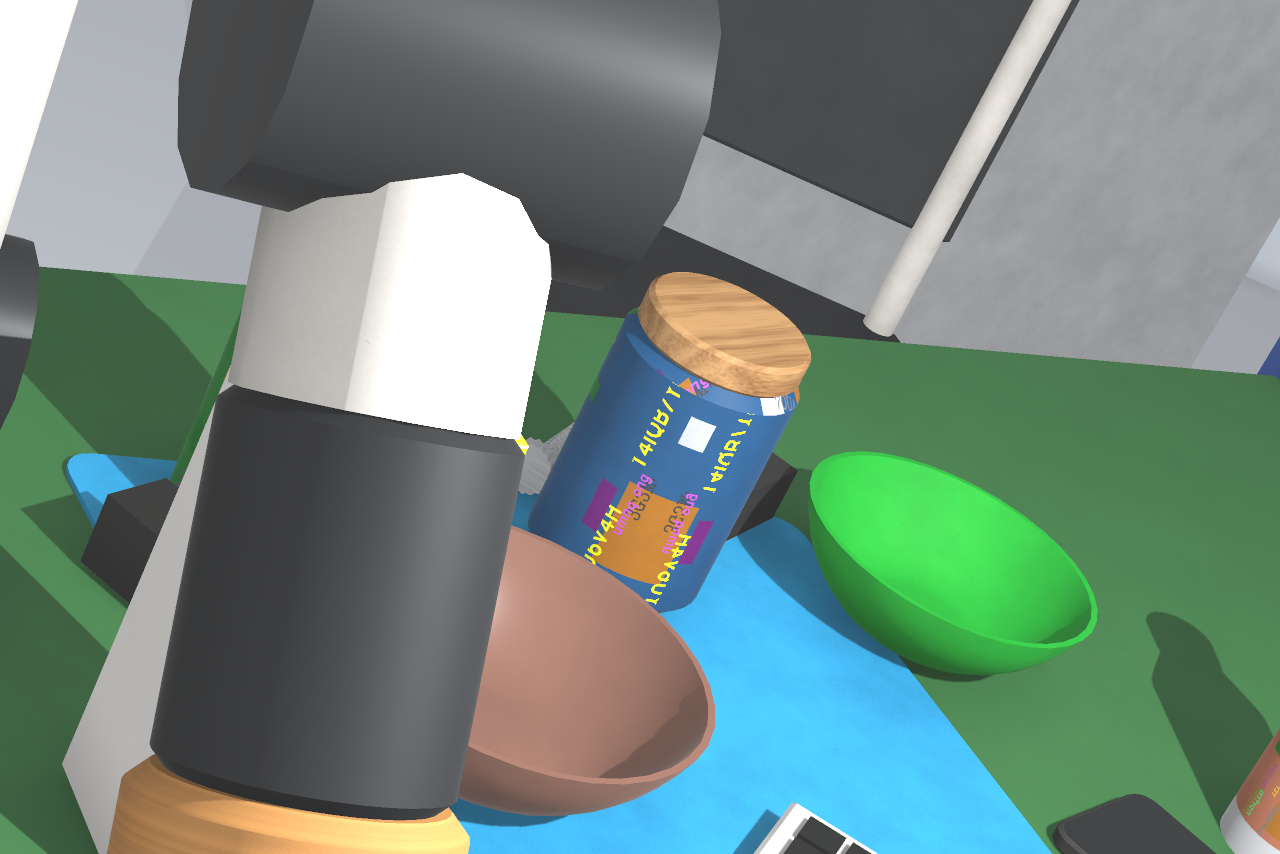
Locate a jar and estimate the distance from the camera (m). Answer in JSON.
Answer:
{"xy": [674, 435], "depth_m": 1.216}

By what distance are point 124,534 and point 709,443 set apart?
247mm

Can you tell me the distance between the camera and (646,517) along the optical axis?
1233mm

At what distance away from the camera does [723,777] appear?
3.886 feet

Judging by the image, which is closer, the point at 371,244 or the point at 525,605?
the point at 371,244

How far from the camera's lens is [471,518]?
0.56 meters

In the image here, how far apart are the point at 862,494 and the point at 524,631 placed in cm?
26.2

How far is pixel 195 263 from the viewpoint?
125.31 inches

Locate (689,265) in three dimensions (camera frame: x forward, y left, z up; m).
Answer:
(2.528, -0.042, 0.136)

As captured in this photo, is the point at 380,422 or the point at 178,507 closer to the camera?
the point at 380,422

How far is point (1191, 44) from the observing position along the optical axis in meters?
2.95

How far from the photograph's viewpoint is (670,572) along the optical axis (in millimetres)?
1249

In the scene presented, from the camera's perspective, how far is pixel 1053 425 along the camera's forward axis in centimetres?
163.1

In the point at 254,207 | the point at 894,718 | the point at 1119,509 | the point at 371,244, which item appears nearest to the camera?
the point at 371,244

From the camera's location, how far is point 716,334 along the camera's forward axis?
121.5 cm

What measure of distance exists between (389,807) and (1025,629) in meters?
0.84

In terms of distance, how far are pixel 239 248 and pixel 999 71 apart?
3.537 feet

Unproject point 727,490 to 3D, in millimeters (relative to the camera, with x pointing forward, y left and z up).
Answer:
(1235, -36, -26)
